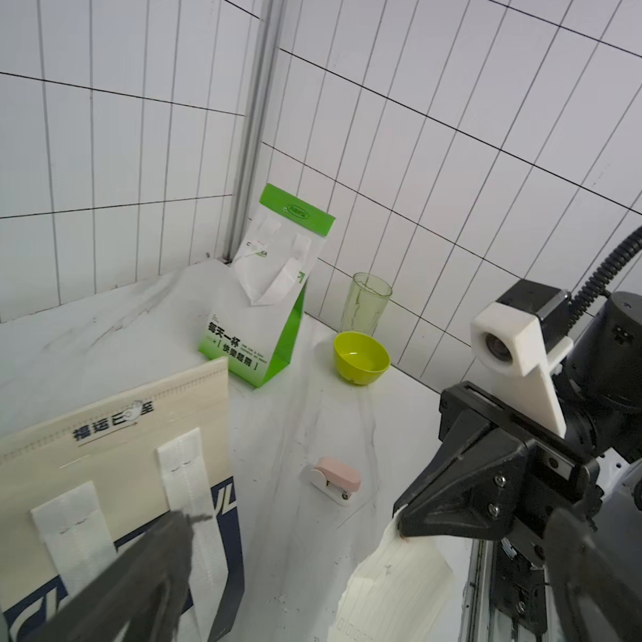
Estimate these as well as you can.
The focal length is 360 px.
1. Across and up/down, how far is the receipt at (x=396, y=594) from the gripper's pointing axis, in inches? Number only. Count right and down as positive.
(0.8, 5.2)
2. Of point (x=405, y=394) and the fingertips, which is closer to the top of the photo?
point (x=405, y=394)
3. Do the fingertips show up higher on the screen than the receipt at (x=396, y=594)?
yes
